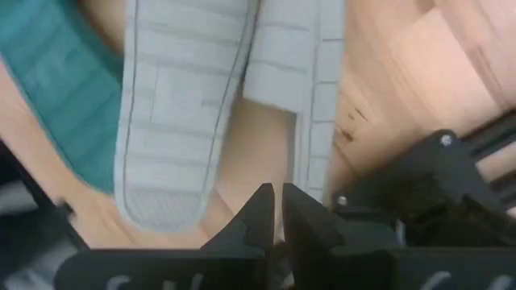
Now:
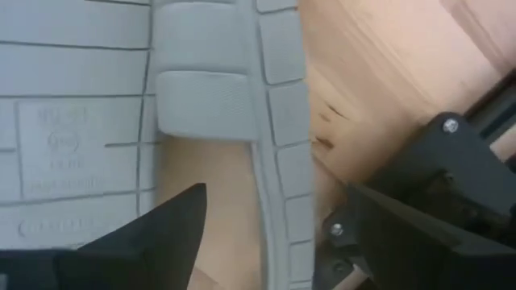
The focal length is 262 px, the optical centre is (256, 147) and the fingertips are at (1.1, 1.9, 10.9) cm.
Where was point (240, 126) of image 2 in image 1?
[292, 104]
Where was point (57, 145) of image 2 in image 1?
[175, 96]
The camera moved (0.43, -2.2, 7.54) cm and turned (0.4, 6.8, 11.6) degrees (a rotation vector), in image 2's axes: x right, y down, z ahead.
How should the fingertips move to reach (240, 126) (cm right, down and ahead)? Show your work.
In image 1: (292, 104)
Lens distortion: small
With the camera's turn undone = (292, 104) rotated by (-0.4, -6.8, -11.6) degrees = (252, 103)
Shift in y = 103 - 126 = -23 px
Pixels from centre = 103 - 147 = -44 px
Depth = (focal length * move down - pixels from centre * move ahead) / shift = (262 * (-2.2) - (-44) * 7.54) / (-23) = (-576.4 - (-331.76)) / (-23) = -244.64 / (-23) = 10.6 cm
Right of the camera = (x - centre x) * depth / focal length = (240 - 256) * 10.6 / 262 = -0.6 cm
Down from the camera = (y - centre y) * depth / focal length = (126 - 147) * 10.6 / 262 = -0.8 cm
Offset = (right, down, depth) - fingertips = (-0.6, -0.8, 10.6) - (1.1, 1.9, 10.9) = (-1.7, -2.7, -0.3) cm
If I closed now, would that point be between the fingertips? no
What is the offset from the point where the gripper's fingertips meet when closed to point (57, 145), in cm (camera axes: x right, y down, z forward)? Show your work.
In image 1: (175, 96)
Lens distortion: small
With the camera's turn undone = (175, 96) rotated by (-0.4, -6.8, -11.6) degrees = (131, 117)
Shift in x = 131 - 57 = 74 px
Pixels from centre = 131 - 256 = -125 px
Depth = (focal length * move right - pixels from centre * move ahead) / shift = (262 * 0.43 - (-125) * 7.54) / 74 = (112.66 - (-942.5)) / 74 = 1055.16 / 74 = 14.3 cm
Right of the camera = (x - centre x) * depth / focal length = (57 - 256) * 14.3 / 262 = -10.9 cm
Down from the camera = (y - centre y) * depth / focal length = (145 - 147) * 14.3 / 262 = -0.1 cm
Offset = (right, down, depth) - fingertips = (-10.9, -0.1, 14.3) - (1.1, 1.9, 10.9) = (-12.0, -2.0, 3.4) cm
If I closed now, would that point be between the fingertips? no
